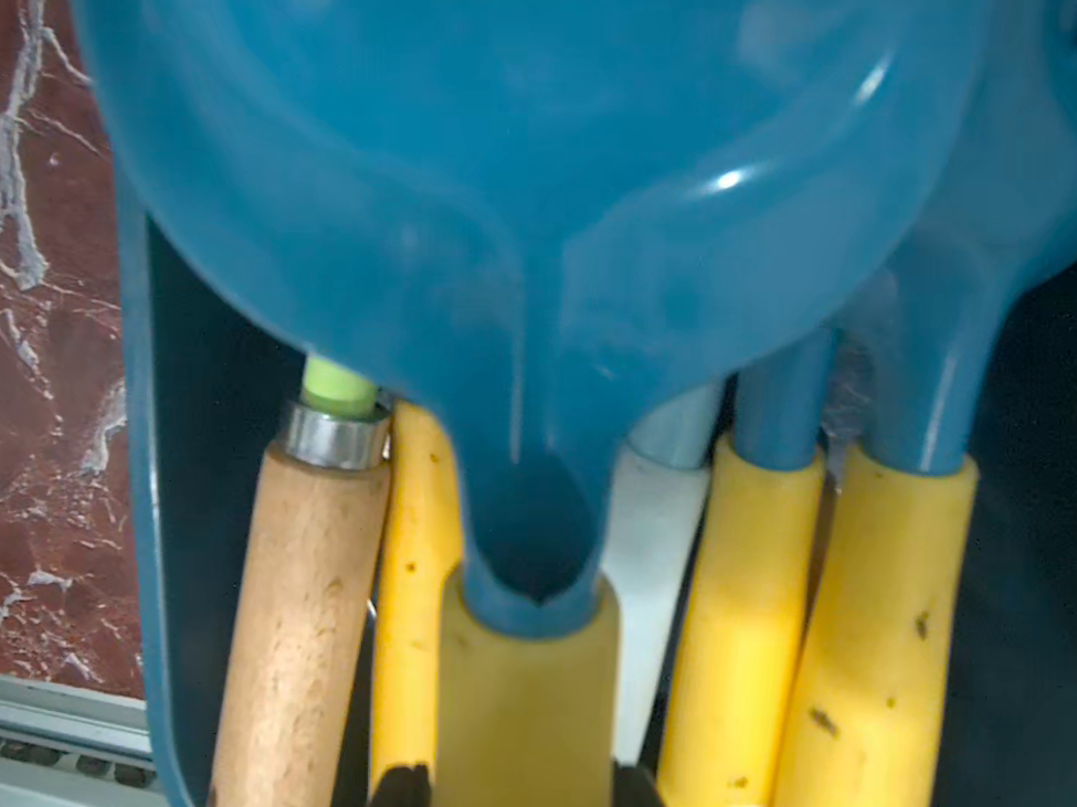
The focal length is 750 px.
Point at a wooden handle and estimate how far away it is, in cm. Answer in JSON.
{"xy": [318, 507], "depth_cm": 12.6}
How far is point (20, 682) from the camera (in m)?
0.24
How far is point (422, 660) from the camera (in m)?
0.14
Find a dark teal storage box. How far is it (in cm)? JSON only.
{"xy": [1047, 764], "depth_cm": 12.2}
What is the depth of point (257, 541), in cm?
12.9
